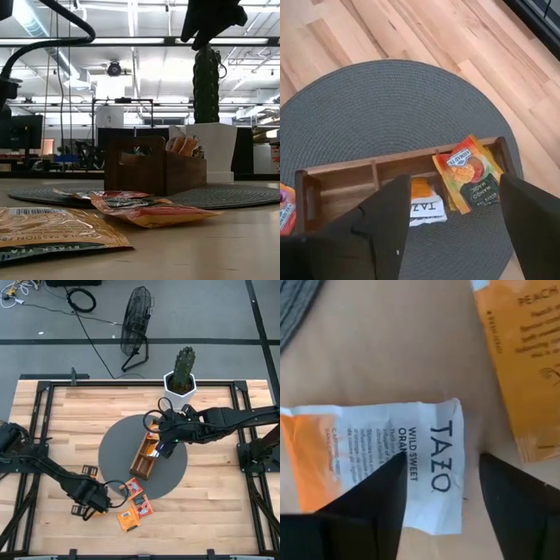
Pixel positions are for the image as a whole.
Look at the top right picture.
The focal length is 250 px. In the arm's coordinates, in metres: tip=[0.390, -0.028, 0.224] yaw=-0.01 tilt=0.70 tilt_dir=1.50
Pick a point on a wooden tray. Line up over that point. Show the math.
Wooden tray: at (366, 180)
Spot straight below the gripper: (437, 211)
Offset right in the picture ≈ -0.087 m
Offset up in the picture ≈ 0.040 m
Picture right, in the arm's axes = (cos(yaw), sin(yaw)) = (cos(-0.01), sin(-0.01)) = (1.000, -0.010)
Picture up, in the arm's axes = (-sin(yaw), cos(yaw)) = (0.010, 1.000)
Move = offset right · picture right + offset up · picture up = -0.087 · (1.000, -0.010) + 0.040 · (0.010, 1.000) = (-0.087, 0.041) m
Goal = tip + move = (0.390, -0.028) + (-0.087, 0.041) = (0.303, 0.013) m
Distance to move = √((-0.087)² + 0.041²) = 0.096 m
Lined up before the move (within 0.02 m)? 0.096 ≥ 0.02, so no
